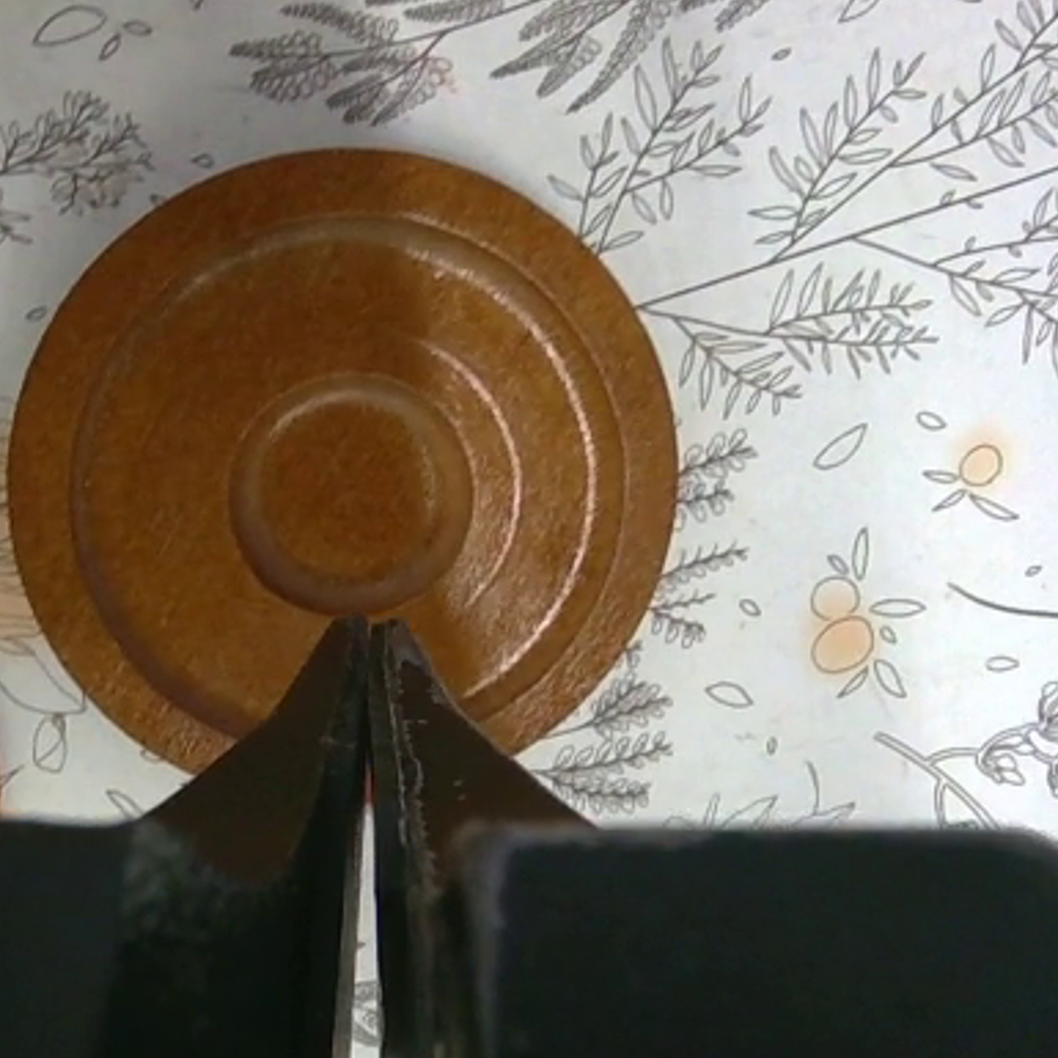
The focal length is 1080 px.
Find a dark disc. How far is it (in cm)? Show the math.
Location: (344, 336)
Opposite edges: (10, 473), (674, 434)
Span in pixels = √((674 - 10)² + (473 - 434)²) = 665 px
True span ≈ 10.7 cm
Distance from the camera = focal length · true span / span in pixels = 1080 · 10.7 / 665 = 17.4 cm
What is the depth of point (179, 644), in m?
0.179
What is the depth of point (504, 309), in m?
0.172
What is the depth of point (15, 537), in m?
0.170
